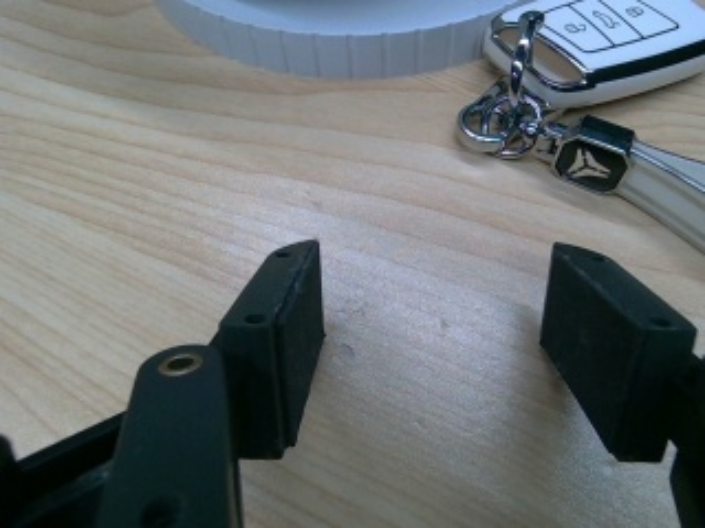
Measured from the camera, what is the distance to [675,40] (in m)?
0.130

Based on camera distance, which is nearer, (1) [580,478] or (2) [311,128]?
(1) [580,478]

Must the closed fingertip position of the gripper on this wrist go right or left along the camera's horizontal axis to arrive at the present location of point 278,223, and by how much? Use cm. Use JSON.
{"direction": "left", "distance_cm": 3.8}

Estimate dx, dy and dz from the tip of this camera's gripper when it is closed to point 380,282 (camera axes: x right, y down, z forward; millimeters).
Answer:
(-12, -4, 3)

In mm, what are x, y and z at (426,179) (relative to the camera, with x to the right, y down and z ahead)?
(20, -23, 129)

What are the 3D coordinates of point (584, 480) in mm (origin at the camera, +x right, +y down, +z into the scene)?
(45, 42, 89)

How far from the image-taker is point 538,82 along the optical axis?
12.8cm

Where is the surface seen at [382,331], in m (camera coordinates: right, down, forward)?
(0.007, 0.015, 0.108)

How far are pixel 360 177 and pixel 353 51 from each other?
0.041 metres

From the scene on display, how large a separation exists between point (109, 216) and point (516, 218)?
0.106m

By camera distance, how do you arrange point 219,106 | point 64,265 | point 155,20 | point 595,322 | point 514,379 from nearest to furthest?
point 595,322 < point 514,379 < point 64,265 < point 219,106 < point 155,20

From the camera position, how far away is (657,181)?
0.359 feet

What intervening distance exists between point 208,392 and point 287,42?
11.7cm

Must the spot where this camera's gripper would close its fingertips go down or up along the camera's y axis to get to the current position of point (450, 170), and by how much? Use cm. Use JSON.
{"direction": "up", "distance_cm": 3.4}

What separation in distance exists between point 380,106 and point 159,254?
0.245 ft

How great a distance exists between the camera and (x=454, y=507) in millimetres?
89

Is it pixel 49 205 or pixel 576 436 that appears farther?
pixel 49 205

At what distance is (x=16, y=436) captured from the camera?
103 mm

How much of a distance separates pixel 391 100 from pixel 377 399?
0.296 ft

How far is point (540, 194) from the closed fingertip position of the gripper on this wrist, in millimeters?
43

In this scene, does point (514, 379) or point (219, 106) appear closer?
point (514, 379)

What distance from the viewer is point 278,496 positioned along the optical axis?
0.305ft

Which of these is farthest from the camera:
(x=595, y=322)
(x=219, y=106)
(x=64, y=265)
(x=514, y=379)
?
(x=219, y=106)

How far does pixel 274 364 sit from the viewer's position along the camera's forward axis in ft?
0.229

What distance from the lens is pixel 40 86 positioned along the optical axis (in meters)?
0.158

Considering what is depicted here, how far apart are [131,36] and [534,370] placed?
0.544ft

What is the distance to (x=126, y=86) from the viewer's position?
0.509ft
